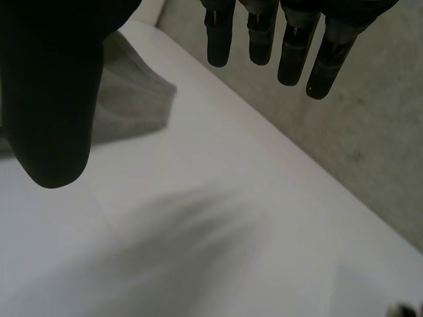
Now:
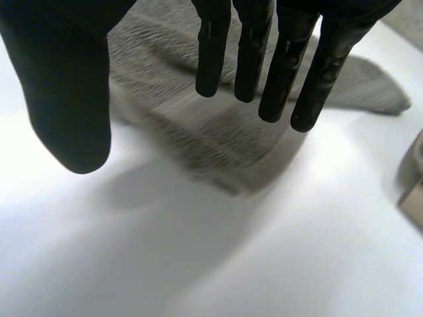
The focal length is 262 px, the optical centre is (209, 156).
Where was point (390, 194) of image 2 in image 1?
out of view
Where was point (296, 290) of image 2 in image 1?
out of view
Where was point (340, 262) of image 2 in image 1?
out of view
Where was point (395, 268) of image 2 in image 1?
out of view
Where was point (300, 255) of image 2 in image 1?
out of view
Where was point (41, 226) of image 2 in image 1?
out of view
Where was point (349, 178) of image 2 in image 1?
out of view
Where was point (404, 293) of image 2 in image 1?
out of view
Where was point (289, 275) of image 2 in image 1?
out of view
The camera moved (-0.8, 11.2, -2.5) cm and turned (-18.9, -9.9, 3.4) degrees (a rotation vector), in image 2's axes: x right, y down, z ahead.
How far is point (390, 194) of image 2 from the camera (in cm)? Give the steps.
Same point in image 1: out of view, so can't triangulate
Estimated depth ≈ 23.1 cm
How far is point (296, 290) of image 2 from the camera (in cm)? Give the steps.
Same point in image 1: out of view, so can't triangulate
Estimated depth ≈ 16.4 cm
